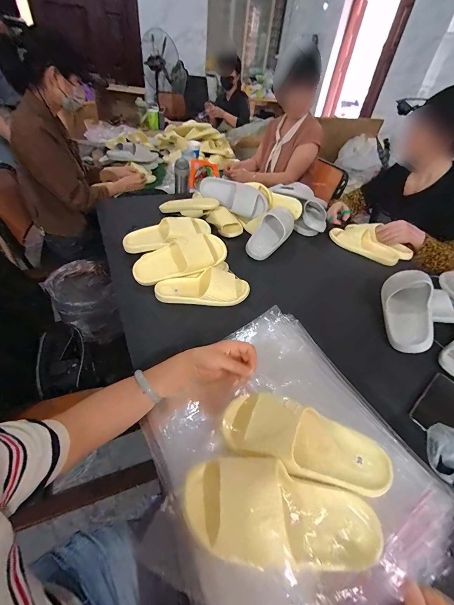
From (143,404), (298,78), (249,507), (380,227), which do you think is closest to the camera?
(249,507)

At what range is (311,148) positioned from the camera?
4.964ft

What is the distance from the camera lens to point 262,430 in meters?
0.383

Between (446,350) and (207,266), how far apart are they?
0.605 m

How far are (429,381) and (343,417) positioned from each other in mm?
256

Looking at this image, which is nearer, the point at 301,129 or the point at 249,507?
the point at 249,507

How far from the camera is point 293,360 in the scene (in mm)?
522

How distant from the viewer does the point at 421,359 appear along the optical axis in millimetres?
612

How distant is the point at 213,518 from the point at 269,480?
78 millimetres

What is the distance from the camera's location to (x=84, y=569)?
1.443 ft

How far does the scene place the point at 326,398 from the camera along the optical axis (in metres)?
0.484

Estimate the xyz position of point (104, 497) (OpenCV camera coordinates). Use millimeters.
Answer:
(-453, 722, 999)

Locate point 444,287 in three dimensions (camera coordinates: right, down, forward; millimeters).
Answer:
(600, -42, 745)

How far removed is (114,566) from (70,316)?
2.308 ft

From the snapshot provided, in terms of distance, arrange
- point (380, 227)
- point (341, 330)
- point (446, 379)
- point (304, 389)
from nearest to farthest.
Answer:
point (304, 389) → point (446, 379) → point (341, 330) → point (380, 227)

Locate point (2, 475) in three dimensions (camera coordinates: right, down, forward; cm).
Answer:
(-20.3, 15.7, 24.5)

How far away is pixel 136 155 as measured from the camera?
1.610 m

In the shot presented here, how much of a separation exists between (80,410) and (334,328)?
0.592m

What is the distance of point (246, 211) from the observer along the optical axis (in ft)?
3.249

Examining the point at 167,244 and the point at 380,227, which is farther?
the point at 380,227

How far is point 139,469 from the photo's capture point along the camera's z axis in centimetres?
106.5

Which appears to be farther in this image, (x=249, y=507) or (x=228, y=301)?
(x=228, y=301)

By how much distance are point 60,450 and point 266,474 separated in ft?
0.855
